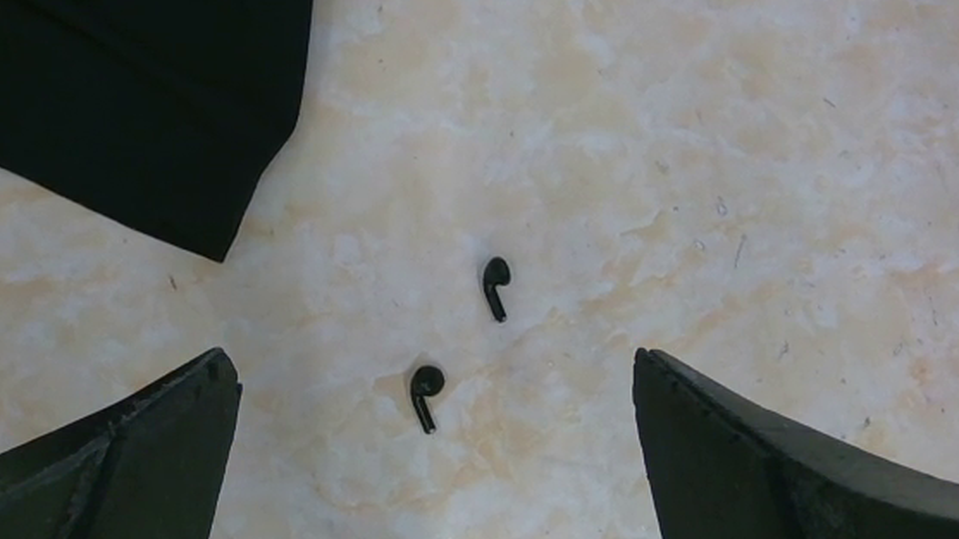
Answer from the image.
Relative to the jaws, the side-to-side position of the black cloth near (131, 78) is 15.9 cm left.
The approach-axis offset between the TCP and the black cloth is 22.0 cm.
